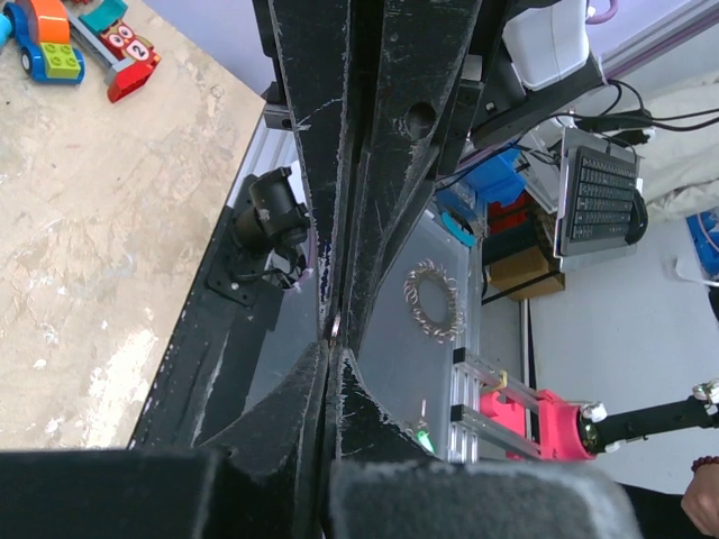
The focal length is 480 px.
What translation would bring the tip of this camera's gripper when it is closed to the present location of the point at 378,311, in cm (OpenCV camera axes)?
(4.0, 4.5, 66.6)

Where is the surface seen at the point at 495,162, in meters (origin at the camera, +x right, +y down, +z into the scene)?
(0.314, -0.246, 1.112)

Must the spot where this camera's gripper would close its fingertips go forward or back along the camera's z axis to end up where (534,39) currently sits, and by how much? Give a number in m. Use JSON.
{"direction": "forward", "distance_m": 0.219}

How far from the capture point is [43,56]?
530mm

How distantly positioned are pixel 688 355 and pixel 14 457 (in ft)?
9.167

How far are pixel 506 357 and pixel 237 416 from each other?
2329mm

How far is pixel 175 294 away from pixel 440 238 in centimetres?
61.4

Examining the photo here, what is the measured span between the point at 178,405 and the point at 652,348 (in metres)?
2.520

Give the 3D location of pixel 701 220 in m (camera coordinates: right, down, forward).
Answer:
(1.907, -0.272, 2.678)

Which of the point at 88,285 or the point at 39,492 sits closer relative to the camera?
the point at 39,492

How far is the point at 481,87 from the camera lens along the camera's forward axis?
5.94 inches

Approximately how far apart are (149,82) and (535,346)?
2.643 m

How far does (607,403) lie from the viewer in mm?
2404

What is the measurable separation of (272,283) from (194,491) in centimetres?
65.8

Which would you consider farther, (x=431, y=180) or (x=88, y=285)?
(x=88, y=285)

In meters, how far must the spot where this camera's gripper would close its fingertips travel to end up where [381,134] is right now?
0.066

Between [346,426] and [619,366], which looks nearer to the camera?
[346,426]

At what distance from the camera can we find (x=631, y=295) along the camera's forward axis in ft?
8.572

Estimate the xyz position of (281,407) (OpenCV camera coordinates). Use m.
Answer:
(-0.015, 0.026, 0.092)

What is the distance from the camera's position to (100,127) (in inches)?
23.01

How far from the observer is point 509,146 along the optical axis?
834 mm

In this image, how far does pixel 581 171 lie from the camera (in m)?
0.648

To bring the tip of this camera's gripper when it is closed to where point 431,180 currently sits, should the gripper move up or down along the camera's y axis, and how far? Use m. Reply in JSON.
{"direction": "up", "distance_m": 0.060}

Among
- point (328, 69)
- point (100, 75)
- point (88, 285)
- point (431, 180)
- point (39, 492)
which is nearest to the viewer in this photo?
point (39, 492)

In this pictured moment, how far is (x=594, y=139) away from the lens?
699 mm

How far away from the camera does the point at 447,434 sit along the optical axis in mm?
838

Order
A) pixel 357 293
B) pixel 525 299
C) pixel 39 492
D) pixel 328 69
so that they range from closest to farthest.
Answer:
pixel 39 492
pixel 328 69
pixel 357 293
pixel 525 299
